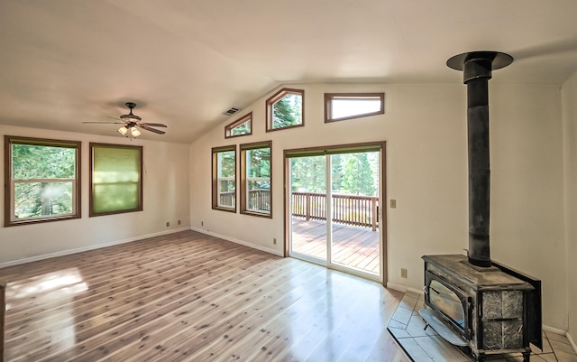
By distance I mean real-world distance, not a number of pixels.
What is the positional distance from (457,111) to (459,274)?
192 centimetres

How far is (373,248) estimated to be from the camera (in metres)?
4.57

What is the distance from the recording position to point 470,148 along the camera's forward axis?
2238mm

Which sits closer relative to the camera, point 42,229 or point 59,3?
point 59,3

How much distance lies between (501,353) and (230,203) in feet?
17.0

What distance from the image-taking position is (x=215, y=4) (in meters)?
1.99

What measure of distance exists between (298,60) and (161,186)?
505 cm

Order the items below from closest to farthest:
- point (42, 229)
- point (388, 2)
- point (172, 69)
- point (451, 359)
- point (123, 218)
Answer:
point (388, 2)
point (451, 359)
point (172, 69)
point (42, 229)
point (123, 218)

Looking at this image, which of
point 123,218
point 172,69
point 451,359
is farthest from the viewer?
point 123,218

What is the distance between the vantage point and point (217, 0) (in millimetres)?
1927

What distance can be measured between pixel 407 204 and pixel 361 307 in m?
1.46

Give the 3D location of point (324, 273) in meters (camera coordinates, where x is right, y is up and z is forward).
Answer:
(0.58, -1.49, 3.93)

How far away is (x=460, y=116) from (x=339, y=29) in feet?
6.30

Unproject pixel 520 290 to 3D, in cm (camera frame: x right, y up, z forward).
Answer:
(183, -86, 191)

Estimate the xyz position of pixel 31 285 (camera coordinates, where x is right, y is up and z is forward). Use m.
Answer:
(-3.67, -1.49, 3.46)

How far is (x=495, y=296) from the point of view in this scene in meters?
1.93

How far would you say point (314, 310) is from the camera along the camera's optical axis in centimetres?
285

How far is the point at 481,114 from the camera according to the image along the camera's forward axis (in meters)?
2.17

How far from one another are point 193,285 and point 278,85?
365 centimetres

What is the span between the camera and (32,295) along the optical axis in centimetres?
318

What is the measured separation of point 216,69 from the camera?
3.63 metres

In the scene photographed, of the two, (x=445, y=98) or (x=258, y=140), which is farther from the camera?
(x=258, y=140)

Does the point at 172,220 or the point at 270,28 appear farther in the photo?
the point at 172,220
